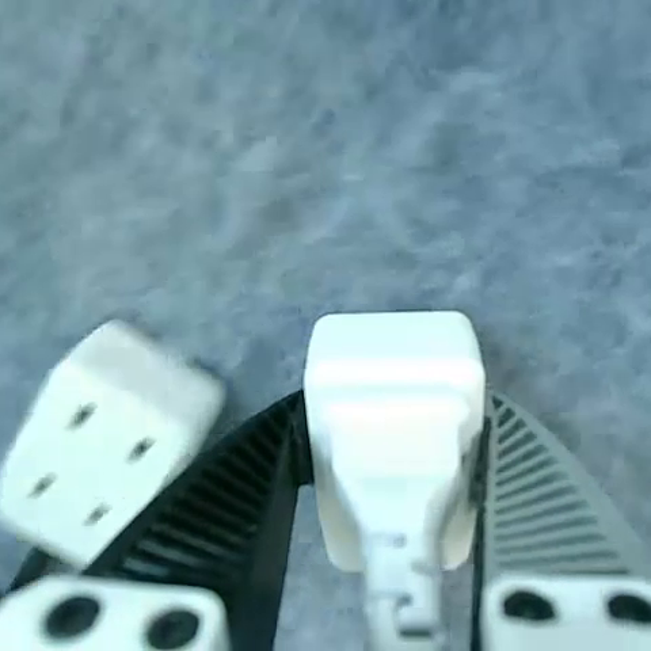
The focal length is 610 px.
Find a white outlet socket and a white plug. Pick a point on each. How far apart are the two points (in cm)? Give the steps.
White outlet socket: at (99, 440), depth ≈ 12.4 cm
White plug: at (393, 422), depth ≈ 10.7 cm
Offset in the image plane ≈ 5.9 cm
Depth offset = 12.4 − 10.7 = 1.7 cm
Total distance = √(offset in the image plane² + depth offset²) = √(5.9² + 1.7²) = 6.1 cm
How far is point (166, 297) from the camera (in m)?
0.131
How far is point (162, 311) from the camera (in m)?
0.132
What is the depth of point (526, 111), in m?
0.110
